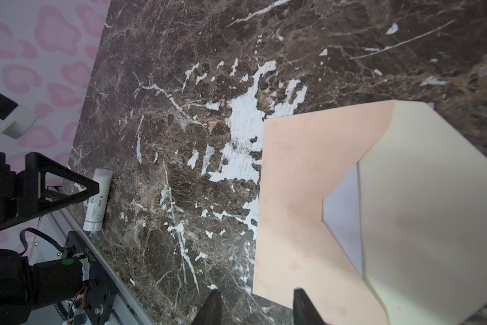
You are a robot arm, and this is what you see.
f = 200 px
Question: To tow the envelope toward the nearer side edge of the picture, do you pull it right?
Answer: yes

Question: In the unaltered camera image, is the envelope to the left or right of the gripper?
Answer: right

